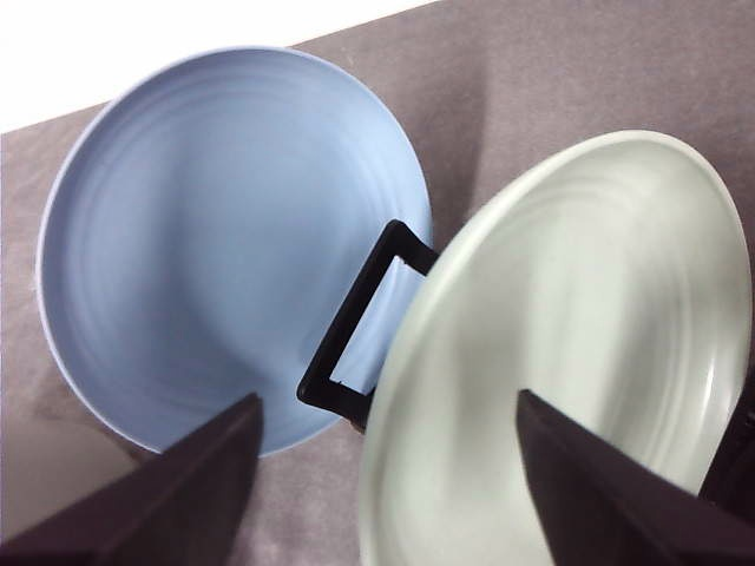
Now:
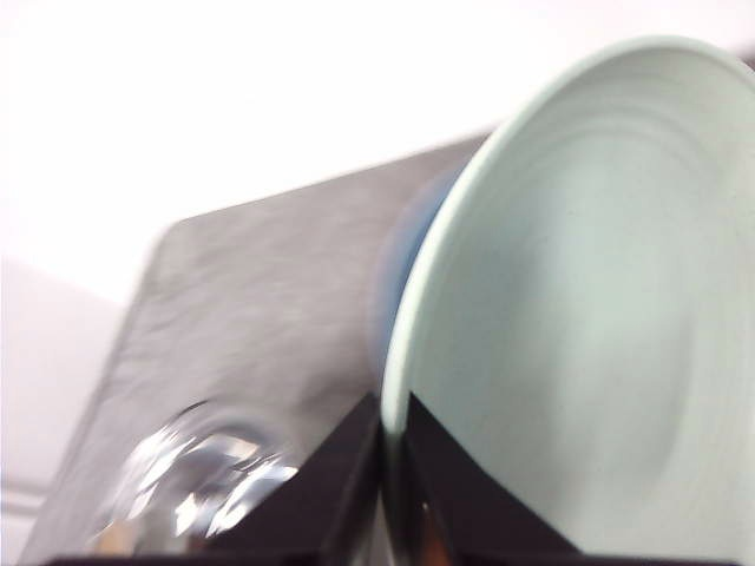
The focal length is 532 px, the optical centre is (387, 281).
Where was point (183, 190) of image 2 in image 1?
out of view
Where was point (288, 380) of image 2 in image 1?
[34, 370]
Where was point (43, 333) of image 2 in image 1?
out of view
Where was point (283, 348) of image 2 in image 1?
[28, 330]
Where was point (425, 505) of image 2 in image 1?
on the gripper
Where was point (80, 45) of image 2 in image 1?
out of view
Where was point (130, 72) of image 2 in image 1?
out of view
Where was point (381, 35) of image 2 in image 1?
out of view
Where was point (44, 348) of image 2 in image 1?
out of view
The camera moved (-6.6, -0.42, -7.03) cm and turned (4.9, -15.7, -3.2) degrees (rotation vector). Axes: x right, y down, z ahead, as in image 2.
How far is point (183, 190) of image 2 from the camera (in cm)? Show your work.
Same point in image 1: out of view, so can't triangulate
Depth ≈ 87.5 cm
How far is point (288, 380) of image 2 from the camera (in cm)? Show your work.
Same point in image 1: (34, 370)
Lens distortion: small
With the camera's turn undone = (34, 370) rotated by (-4.9, 15.7, 3.2) degrees = (207, 389)
Shift in x = 207 - 288 = -81 px
Pixels from centre = 207 - 387 = -180 px
Depth = (focal length · move right - pixels from centre · move ahead) / shift = (532 · (-6.6) - (-180) · (-7.03)) / (-81) = (-3511.2 - 1265.4) / (-81) = -4776.6 / (-81) = 59.0 cm
